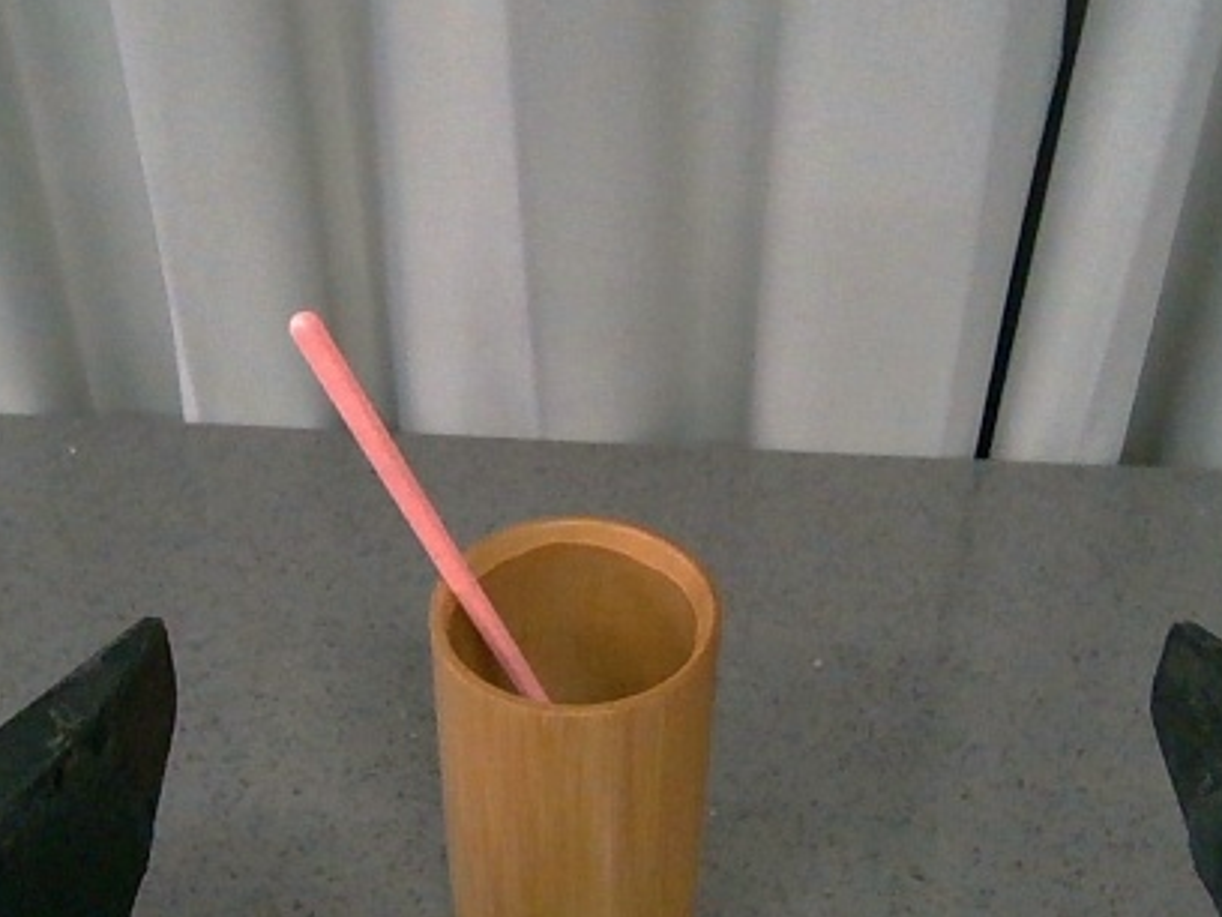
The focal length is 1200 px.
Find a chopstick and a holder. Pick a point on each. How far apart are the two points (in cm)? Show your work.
Chopstick: at (405, 486), depth ≈ 32.0 cm
Holder: at (576, 765), depth ≈ 30.2 cm
Offset in the image plane ≈ 8.3 cm
Depth offset = 32.0 - 30.2 = 1.8 cm
Straight-line distance = √(offset in the image plane² + depth offset²) = √(8.3² + 1.8²) = 8.5 cm
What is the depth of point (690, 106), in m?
0.567
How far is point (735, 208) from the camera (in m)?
0.594
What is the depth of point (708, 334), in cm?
63.5
